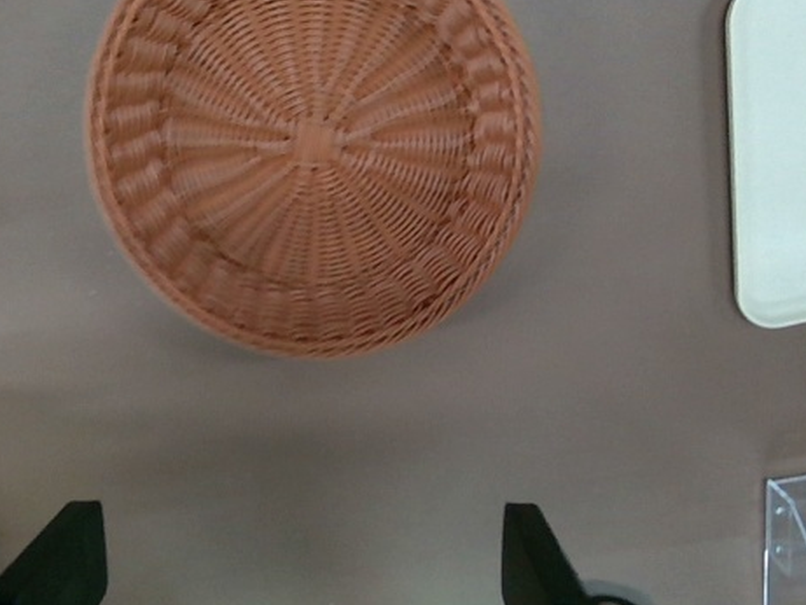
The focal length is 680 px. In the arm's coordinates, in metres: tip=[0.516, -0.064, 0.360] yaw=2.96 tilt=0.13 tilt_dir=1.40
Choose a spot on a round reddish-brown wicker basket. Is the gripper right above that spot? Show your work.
Round reddish-brown wicker basket: at (313, 125)
Where the gripper would land: (339, 225)
Gap right in the picture ≈ -0.016 m
Gap up in the picture ≈ 0.072 m
Picture right, in the arm's axes = (cos(yaw), sin(yaw)) = (cos(2.96), sin(2.96)) = (-0.984, 0.181)
Picture up, in the arm's axes = (-sin(yaw), cos(yaw)) = (-0.181, -0.984)
Move = gap right * picture right + gap up * picture up = -0.016 * (-0.984, 0.181) + 0.072 * (-0.181, -0.984) = (0.003, -0.074) m
Target = tip + move = (0.516, -0.064) + (0.003, -0.074) = (0.519, -0.138) m
Length of the move = sqrt(0.003^2 + (-0.074)^2) = 0.074 m
Lined up (within 0.02 m)? 0.074 >= 0.02, so no
